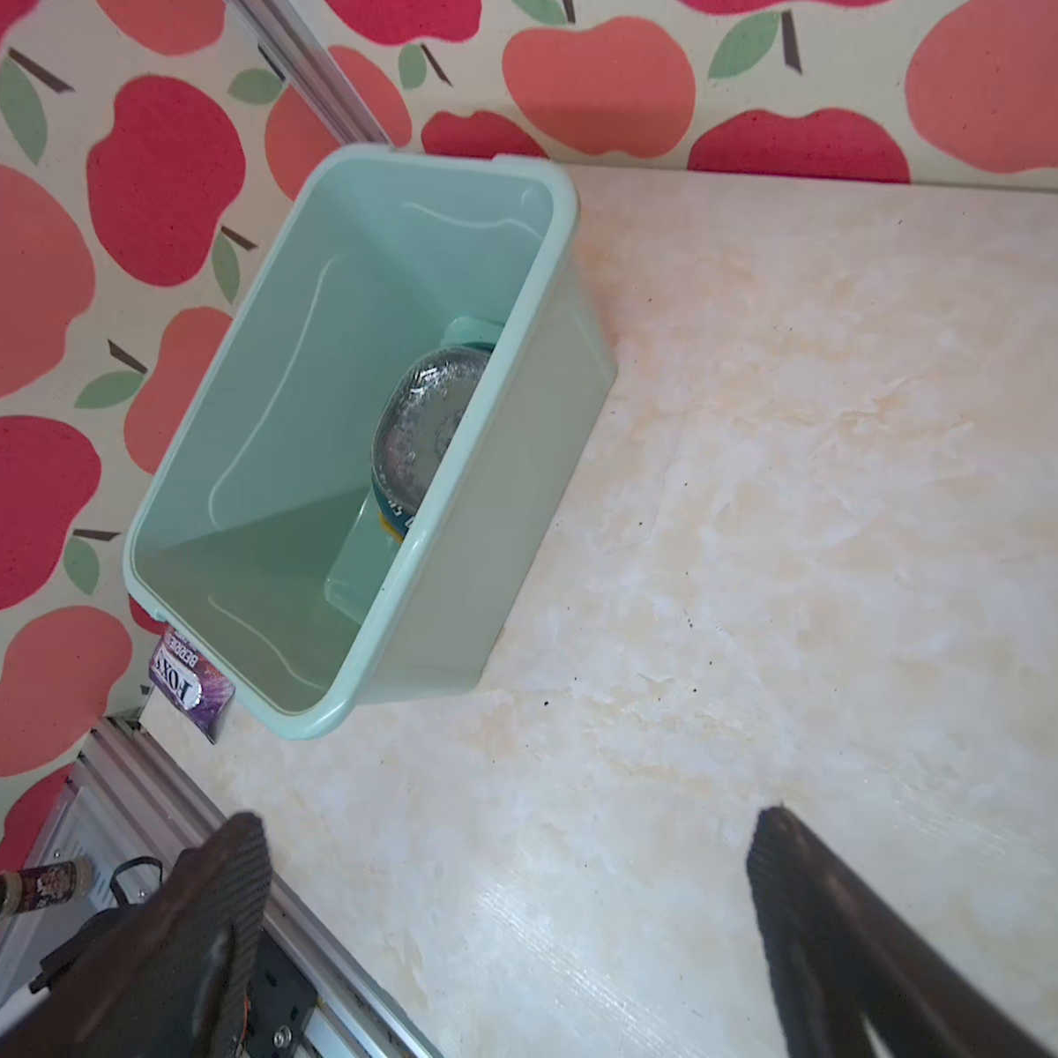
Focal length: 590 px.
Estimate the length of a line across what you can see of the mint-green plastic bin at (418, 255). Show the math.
True size ≈ 35.5 cm
Edges: (251, 711), (521, 159)
Apparent size = √((521 − 251)² + (711 − 159)²) = 614 px
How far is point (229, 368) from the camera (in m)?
0.463
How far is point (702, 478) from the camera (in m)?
0.464
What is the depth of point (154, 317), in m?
0.617
